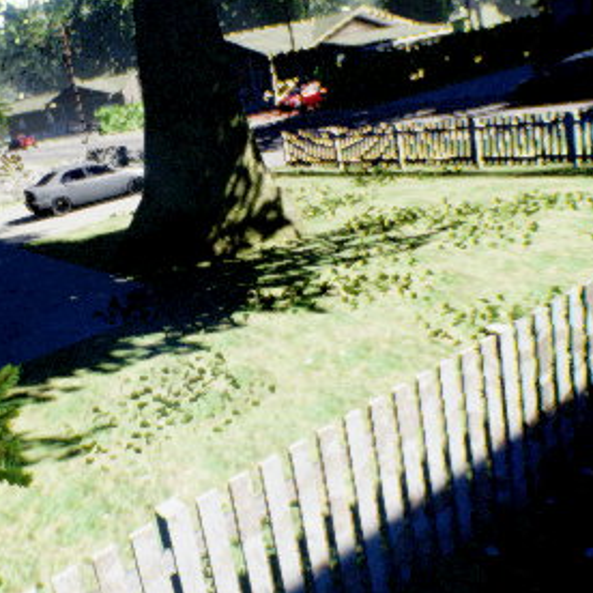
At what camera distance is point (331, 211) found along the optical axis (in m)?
16.9

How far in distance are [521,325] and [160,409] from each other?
14.1 feet

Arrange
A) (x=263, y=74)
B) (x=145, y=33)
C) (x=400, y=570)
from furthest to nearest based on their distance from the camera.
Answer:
1. (x=263, y=74)
2. (x=145, y=33)
3. (x=400, y=570)

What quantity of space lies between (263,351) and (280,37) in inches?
2078

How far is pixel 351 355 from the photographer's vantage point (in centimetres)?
902

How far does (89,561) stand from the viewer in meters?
5.73

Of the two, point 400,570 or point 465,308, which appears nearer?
point 400,570

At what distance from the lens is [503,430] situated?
570 centimetres

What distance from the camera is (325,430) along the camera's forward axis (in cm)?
437

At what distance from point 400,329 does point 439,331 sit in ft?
1.67

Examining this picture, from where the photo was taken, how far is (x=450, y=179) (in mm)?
18375

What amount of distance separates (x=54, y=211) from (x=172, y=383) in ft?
54.7

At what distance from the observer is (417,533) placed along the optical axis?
511cm

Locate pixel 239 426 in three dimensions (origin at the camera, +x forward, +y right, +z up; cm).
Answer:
(764, -65, -141)

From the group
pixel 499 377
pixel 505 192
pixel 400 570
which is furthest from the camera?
pixel 505 192

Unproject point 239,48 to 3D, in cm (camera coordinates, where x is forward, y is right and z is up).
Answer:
(5590, -475, 2058)

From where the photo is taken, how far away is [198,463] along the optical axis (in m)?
7.02

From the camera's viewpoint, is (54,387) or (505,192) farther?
(505,192)

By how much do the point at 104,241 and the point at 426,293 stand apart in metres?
10.4

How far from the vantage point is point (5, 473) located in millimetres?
3313

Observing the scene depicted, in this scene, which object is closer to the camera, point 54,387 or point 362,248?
point 54,387

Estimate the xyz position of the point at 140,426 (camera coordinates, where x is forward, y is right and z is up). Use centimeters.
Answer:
(785, -181, -149)

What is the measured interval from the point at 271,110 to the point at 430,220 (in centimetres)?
4359
